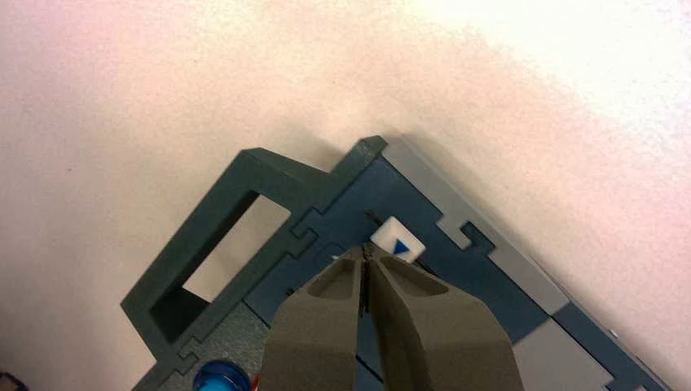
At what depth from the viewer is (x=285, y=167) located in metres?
0.163

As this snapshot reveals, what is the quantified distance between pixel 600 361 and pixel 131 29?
1.112 ft

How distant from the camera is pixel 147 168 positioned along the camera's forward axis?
0.868ft

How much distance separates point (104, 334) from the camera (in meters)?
0.303

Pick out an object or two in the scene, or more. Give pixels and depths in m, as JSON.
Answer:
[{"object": "top slider", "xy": [398, 245], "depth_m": 0.150}]

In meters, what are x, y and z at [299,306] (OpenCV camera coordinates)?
(-0.010, 0.026, 0.080)

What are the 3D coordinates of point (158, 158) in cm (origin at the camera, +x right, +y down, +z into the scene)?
(-14.0, -2.7, 26.1)

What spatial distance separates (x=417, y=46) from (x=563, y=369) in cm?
18.8

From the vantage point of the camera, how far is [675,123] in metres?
0.199

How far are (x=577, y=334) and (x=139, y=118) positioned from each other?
299 millimetres

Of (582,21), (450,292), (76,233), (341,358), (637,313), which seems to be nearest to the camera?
(341,358)

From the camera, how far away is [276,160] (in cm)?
16.6

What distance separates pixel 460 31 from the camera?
211 mm

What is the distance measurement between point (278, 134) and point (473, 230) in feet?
0.491

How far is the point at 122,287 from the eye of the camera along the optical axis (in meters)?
0.289

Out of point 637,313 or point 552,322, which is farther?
point 637,313

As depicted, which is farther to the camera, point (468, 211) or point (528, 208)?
point (528, 208)

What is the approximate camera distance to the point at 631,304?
0.717ft
